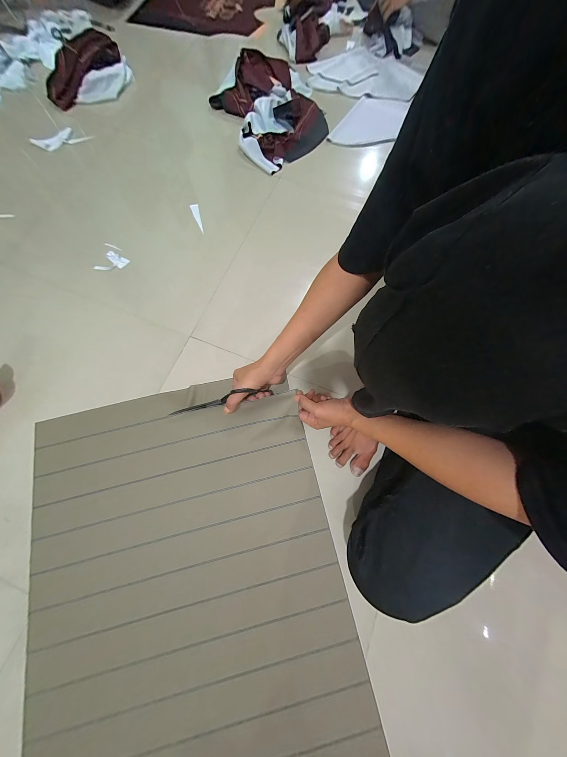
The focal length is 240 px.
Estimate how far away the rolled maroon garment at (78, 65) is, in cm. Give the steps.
Opposite edges: (47, 96), (109, 36)
Actual span ≈ 28.5 cm
Span in pixels = √((109 − 47)² + (96 − 36)²) = 86 px
Distance = focal length × actual span ÷ span in pixels = 240 × 28.5 ÷ 86 = 79.5 cm
